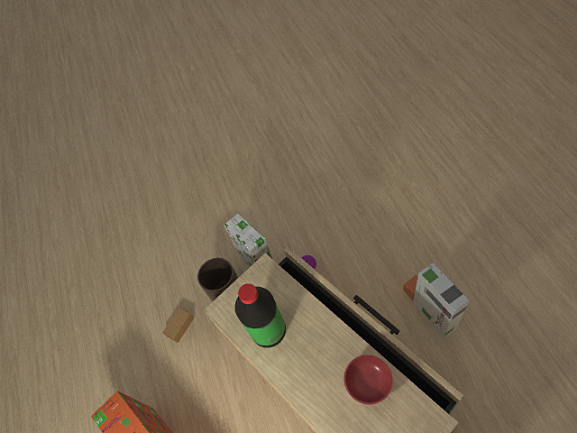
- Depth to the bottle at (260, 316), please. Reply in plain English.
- From where the picture was taken, the bottle at (260, 316) is about 78.3 centimetres away.
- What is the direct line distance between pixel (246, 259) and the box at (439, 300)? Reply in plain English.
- The segment joining pixel (246, 259) and the box at (439, 300) has a length of 44.7 centimetres.
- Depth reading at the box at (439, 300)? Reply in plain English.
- Measured from the camera, the box at (439, 300) is 92.0 centimetres away.
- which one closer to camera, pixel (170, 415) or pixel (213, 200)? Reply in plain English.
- Of the two, pixel (170, 415) and pixel (213, 200), the one nearest the camera is pixel (170, 415).
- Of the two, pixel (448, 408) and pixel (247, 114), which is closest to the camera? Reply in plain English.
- In this photo, of pixel (448, 408) and pixel (247, 114), the one closer to the camera is pixel (448, 408).
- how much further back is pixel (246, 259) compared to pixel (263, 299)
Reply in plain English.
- In this image, pixel (246, 259) is behind pixel (263, 299) by roughly 34.1 centimetres.
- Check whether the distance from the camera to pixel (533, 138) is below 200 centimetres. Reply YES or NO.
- YES.
